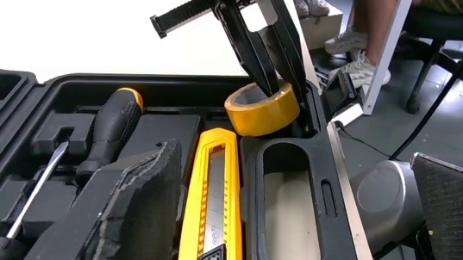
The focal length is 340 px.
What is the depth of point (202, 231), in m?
0.172
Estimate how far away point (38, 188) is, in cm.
18.6
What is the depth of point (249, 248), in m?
0.162
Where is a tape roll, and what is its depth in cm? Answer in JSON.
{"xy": [257, 114], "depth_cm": 20.4}
